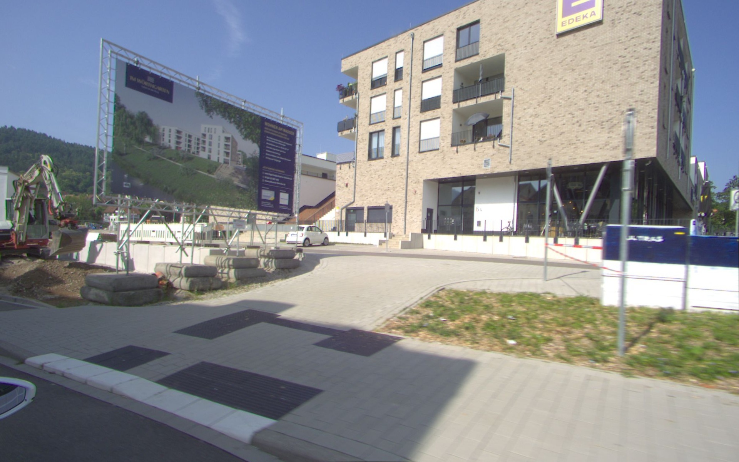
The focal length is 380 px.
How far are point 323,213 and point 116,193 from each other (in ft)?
111

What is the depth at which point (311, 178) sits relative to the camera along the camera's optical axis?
47.3 metres

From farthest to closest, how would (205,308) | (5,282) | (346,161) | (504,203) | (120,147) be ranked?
(346,161), (504,203), (5,282), (120,147), (205,308)

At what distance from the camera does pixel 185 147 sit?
402 inches

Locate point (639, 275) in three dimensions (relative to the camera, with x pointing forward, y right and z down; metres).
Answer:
(6.34, 4.52, 0.60)

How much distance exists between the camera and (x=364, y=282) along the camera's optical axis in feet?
29.9

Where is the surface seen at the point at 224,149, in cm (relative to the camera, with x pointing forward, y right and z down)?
(1126, -433, -254)

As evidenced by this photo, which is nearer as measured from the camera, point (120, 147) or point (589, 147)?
point (120, 147)

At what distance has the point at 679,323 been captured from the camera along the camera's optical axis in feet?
17.4

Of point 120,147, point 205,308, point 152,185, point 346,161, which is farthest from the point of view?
point 346,161

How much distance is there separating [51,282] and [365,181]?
80.9ft

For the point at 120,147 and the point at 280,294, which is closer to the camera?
the point at 280,294

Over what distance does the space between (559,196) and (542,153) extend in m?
2.82

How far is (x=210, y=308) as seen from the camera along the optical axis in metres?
7.29

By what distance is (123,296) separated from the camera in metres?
8.36

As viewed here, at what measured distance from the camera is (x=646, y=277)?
20.7 feet

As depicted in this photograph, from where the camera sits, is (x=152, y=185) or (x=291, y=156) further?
(x=291, y=156)

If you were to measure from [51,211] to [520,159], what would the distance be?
2420cm

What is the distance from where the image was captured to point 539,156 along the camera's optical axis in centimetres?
2377

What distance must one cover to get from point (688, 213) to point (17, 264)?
189 feet

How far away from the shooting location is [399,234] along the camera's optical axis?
2872cm

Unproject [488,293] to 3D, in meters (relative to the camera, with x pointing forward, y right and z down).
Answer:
(7.76, 2.43, 1.09)

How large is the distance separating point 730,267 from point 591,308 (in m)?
2.07
